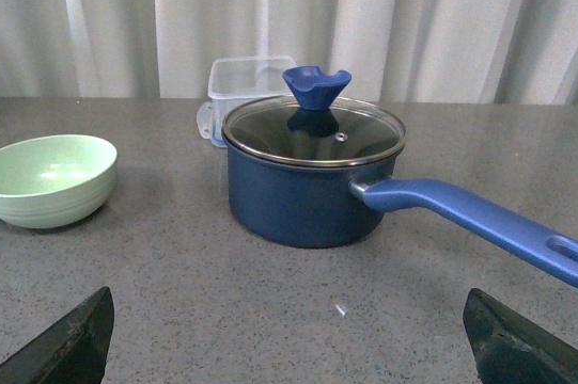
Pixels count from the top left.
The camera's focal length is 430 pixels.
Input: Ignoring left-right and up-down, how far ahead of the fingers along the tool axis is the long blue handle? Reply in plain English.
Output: It's 11.1 centimetres.
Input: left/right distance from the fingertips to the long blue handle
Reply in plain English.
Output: Should be 15.9 centimetres right.
